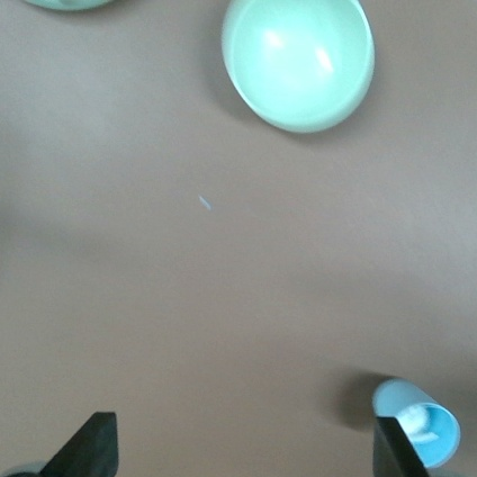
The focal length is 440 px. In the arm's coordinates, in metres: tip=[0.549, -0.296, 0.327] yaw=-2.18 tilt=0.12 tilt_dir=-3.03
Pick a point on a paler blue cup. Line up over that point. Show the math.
Paler blue cup: at (431, 428)
Spot straight below the gripper: (241, 279)
Offset right in the picture ≈ 0.206 m
Offset up in the picture ≈ -0.167 m
Picture right, in the arm's axes = (cos(yaw), sin(yaw)) = (cos(-2.18), sin(-2.18)) = (-0.572, -0.820)
Picture up, in the arm's axes = (-sin(yaw), cos(yaw)) = (0.820, -0.572)
Move = offset right * picture right + offset up * picture up = 0.206 * (-0.572, -0.820) + (-0.167) * (0.820, -0.572) = (-0.255, -0.073) m
Goal = tip + move = (0.549, -0.296) + (-0.255, -0.073) = (0.294, -0.369) m
Length of the move = sqrt((-0.255)^2 + (-0.073)^2) = 0.265 m
Lined up to begin with (within 0.02 m)? 0.265 >= 0.02, so no
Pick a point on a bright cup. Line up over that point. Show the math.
Bright cup: at (298, 56)
Spot straight below the gripper: (241, 279)
Offset right in the picture ≈ 0.065 m
Offset up in the picture ≈ 0.230 m
Picture right, in the arm's axes = (cos(yaw), sin(yaw)) = (cos(-2.18), sin(-2.18)) = (-0.572, -0.820)
Picture up, in the arm's axes = (-sin(yaw), cos(yaw)) = (0.820, -0.572)
Move = offset right * picture right + offset up * picture up = 0.065 * (-0.572, -0.820) + 0.230 * (0.820, -0.572) = (0.151, -0.185) m
Goal = tip + move = (0.549, -0.296) + (0.151, -0.185) = (0.700, -0.481) m
Length of the move = sqrt(0.151^2 + (-0.185)^2) = 0.239 m
Lined up to begin with (within 0.02 m)? 0.239 >= 0.02, so no
